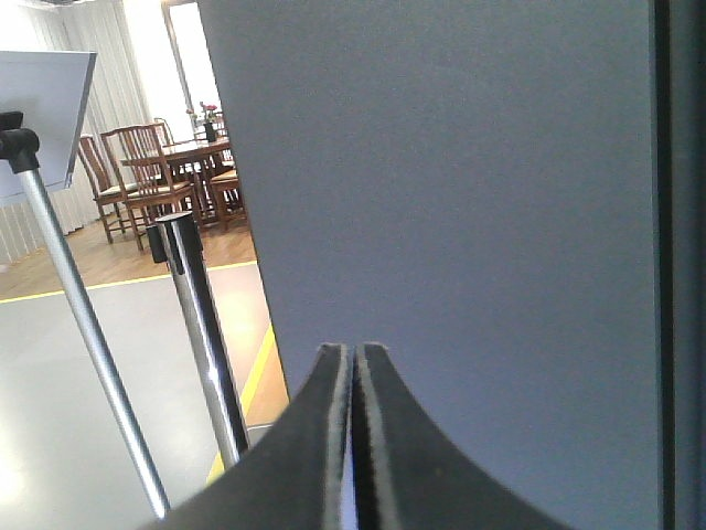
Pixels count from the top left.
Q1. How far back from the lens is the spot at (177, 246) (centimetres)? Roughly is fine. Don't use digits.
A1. eighty-nine centimetres

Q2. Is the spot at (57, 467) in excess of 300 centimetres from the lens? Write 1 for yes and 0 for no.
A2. 0

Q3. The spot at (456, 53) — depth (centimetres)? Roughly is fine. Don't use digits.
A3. forty-six centimetres

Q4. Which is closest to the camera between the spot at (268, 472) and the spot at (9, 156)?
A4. the spot at (268, 472)

